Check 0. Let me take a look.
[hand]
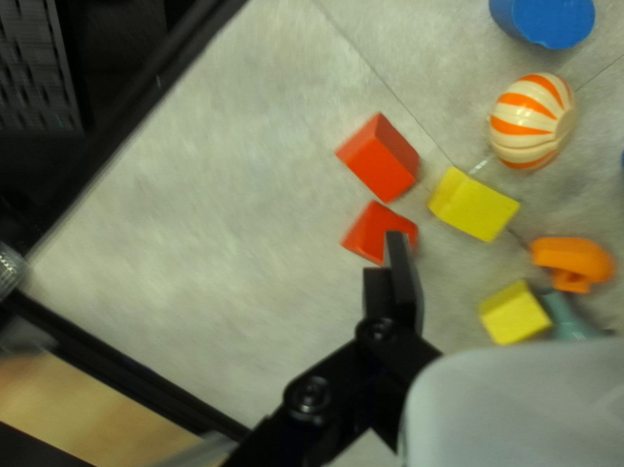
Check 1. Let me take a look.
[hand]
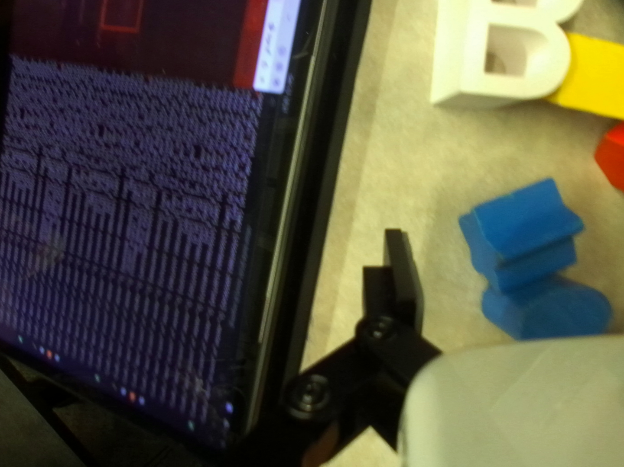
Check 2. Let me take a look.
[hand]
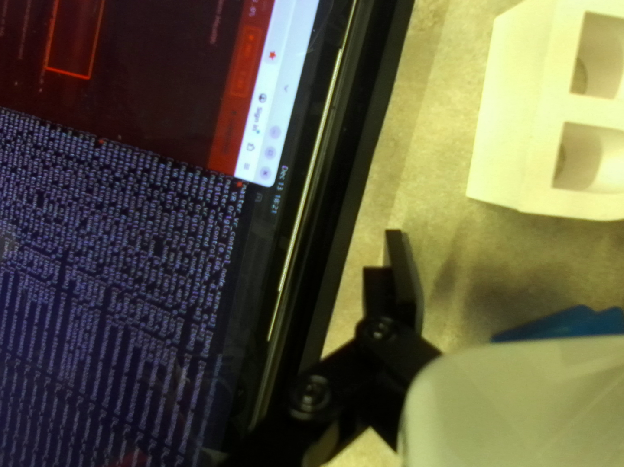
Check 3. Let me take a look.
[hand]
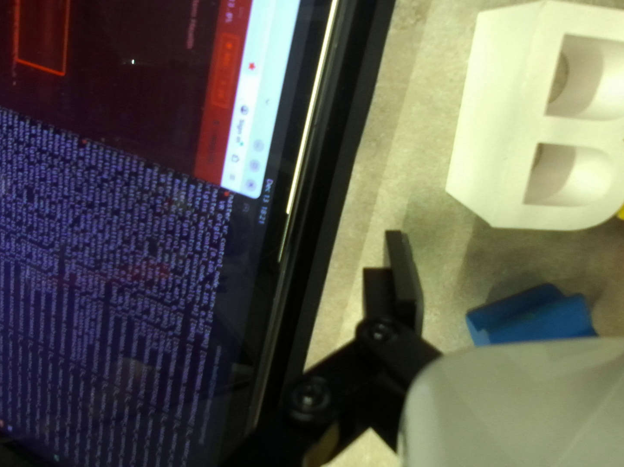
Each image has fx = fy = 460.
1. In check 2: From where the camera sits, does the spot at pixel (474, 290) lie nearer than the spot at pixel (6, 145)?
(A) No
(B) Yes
(B) Yes
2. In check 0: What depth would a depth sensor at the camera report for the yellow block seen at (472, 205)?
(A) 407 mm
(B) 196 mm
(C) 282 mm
(C) 282 mm
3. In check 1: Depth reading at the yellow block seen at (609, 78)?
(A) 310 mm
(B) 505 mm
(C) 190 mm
(C) 190 mm
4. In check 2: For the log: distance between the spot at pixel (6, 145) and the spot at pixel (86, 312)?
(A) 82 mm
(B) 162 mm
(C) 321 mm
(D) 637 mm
(A) 82 mm
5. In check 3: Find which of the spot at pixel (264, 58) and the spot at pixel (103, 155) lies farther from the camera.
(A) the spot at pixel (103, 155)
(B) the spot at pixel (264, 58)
(A) the spot at pixel (103, 155)
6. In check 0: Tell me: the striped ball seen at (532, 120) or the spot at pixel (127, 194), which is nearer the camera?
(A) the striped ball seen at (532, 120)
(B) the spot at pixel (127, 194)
(A) the striped ball seen at (532, 120)
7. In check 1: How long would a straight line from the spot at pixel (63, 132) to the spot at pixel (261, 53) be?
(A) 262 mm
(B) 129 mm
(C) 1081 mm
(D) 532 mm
(B) 129 mm
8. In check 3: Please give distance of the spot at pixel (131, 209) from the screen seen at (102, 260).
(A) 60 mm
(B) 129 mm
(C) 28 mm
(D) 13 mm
(C) 28 mm
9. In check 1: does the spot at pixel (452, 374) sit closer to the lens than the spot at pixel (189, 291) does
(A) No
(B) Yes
(B) Yes
